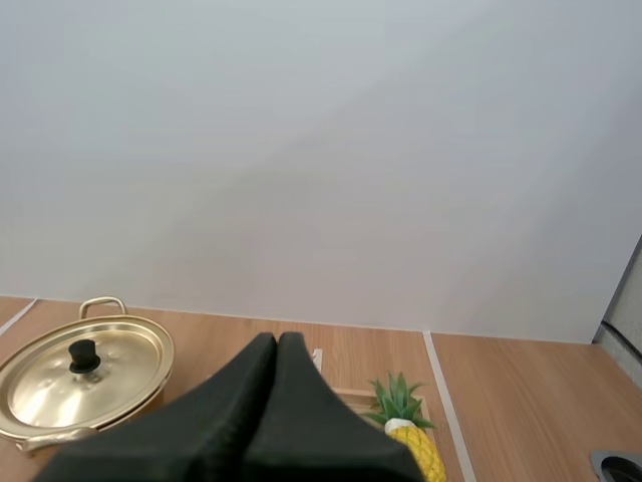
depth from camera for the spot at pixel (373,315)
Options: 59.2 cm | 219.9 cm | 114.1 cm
59.2 cm
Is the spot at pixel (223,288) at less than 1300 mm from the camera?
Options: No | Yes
Yes
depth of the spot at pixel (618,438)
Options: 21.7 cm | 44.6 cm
44.6 cm
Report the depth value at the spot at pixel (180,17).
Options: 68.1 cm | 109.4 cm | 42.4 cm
42.4 cm
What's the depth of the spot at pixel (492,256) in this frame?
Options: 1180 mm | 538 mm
538 mm
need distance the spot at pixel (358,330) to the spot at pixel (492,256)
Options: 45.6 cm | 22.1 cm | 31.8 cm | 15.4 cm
22.1 cm
